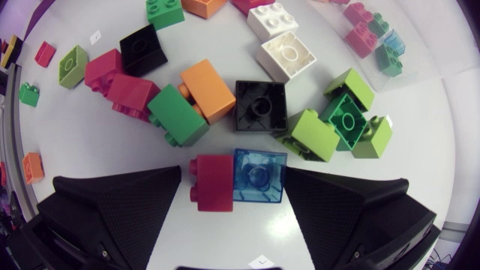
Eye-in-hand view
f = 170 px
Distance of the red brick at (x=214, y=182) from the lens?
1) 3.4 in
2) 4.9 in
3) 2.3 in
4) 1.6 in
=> 1) 3.4 in
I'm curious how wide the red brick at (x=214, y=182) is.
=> 0.8 in
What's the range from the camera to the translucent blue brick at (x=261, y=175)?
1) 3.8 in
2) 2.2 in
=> 1) 3.8 in
